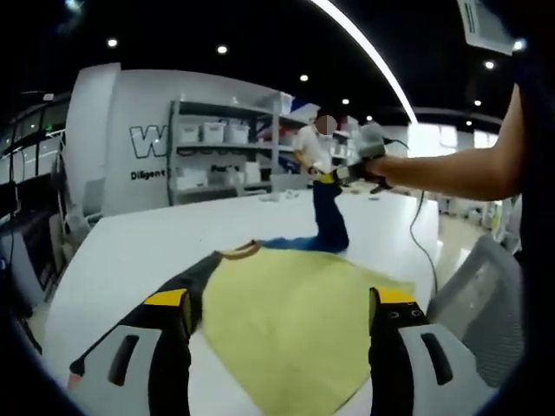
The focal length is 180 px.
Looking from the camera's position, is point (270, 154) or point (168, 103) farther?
point (270, 154)

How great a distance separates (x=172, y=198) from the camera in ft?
7.568

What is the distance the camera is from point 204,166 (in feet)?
8.593

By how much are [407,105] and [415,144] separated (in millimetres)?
1693

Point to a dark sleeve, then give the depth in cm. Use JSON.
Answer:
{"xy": [203, 274], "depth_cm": 35.4}

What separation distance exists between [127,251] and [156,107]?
99.26 inches

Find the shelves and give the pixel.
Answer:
(225,147)

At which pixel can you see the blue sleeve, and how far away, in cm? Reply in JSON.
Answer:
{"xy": [328, 217], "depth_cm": 48.2}

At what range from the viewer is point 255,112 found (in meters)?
2.494

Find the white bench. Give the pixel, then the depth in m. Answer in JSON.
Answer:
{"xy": [147, 251], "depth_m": 0.422}

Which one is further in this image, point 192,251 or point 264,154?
point 264,154

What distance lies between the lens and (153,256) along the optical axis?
1.318ft

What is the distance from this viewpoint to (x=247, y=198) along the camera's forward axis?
4.108ft

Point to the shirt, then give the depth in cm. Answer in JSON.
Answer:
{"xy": [295, 321], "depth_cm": 24.7}

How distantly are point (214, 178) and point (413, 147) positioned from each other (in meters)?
5.307

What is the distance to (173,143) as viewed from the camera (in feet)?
5.585

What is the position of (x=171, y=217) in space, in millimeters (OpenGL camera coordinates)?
(-513, -46, -750)

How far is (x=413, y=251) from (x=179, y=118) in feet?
9.550

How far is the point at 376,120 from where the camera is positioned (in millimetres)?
4892

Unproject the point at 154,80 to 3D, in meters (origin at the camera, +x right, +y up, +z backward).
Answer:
(-1.855, 1.868, -1.717)

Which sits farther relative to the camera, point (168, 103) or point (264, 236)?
point (168, 103)

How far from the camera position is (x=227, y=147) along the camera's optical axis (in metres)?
2.735
